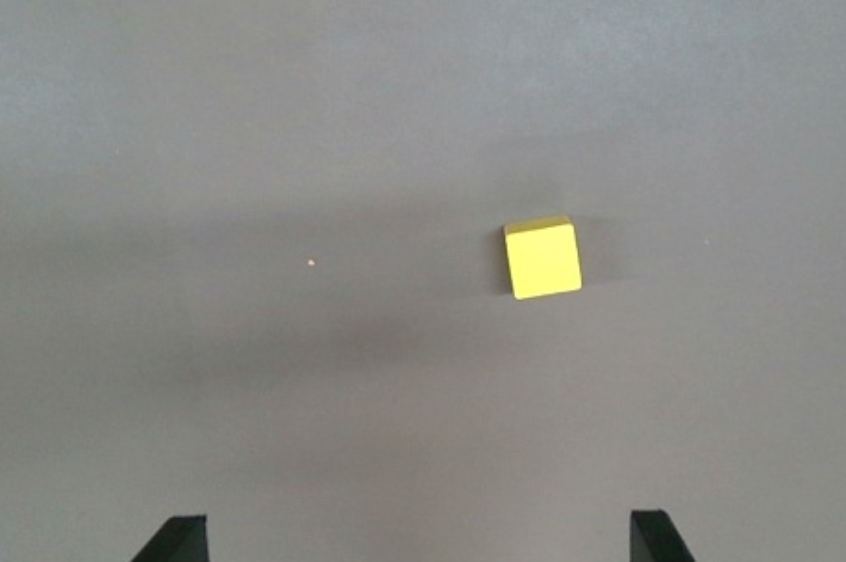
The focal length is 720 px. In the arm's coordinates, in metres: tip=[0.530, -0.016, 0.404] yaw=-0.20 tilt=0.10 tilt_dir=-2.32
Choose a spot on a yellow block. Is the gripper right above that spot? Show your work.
Yellow block: at (543, 244)
Where the gripper would land: (476, 235)
Offset right in the picture ≈ 0.049 m
Offset up in the picture ≈ 0.000 m
Picture right, in the arm's axes = (cos(yaw), sin(yaw)) = (cos(-0.20), sin(-0.20)) = (0.980, -0.199)
Picture up, in the arm's axes = (-sin(yaw), cos(yaw)) = (0.199, 0.980)
Move = offset right × picture right + offset up × picture up = 0.049 × (0.980, -0.199) + 0.000 × (0.199, 0.980) = (0.048, -0.010) m
Goal = tip + move = (0.530, -0.016) + (0.048, -0.010) = (0.578, -0.026) m
Length of the move = √(0.048² + (-0.010)²) = 0.049 m
Lined up (within 0.02 m)? 0.049 ≥ 0.02, so no
